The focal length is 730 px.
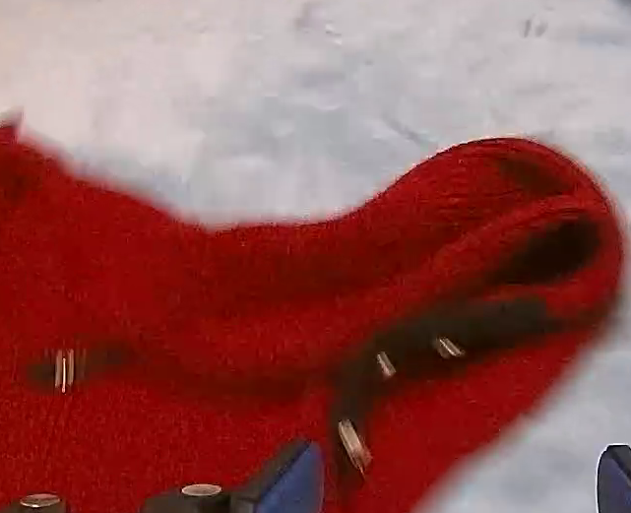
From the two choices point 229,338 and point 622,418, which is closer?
point 622,418

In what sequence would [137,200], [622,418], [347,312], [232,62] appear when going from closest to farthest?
[622,418], [347,312], [137,200], [232,62]

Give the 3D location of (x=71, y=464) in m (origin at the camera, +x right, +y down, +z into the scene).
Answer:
(-0.114, 0.092, 0.317)

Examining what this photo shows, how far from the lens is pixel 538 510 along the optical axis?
26.6 cm

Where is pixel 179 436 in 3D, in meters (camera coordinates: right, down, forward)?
(-0.062, 0.078, 0.318)

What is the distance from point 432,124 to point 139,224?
20.6 cm

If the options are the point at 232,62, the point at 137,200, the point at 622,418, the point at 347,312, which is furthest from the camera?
the point at 232,62

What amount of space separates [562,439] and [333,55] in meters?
0.395

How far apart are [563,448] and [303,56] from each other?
41.2 cm

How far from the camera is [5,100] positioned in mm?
689

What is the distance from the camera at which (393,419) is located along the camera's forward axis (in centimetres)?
30.7

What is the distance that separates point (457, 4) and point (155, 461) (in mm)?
484

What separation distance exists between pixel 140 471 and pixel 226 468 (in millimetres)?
41

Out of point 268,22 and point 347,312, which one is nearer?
point 347,312

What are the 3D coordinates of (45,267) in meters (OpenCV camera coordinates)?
(-0.151, 0.005, 0.394)

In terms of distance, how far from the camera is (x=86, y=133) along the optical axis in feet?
1.919

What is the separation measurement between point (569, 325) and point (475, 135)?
181 mm

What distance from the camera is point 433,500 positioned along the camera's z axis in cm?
28.1

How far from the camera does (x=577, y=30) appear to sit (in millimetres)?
549

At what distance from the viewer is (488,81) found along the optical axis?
0.510m

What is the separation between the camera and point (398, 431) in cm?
30.2

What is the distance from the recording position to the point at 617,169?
406 millimetres
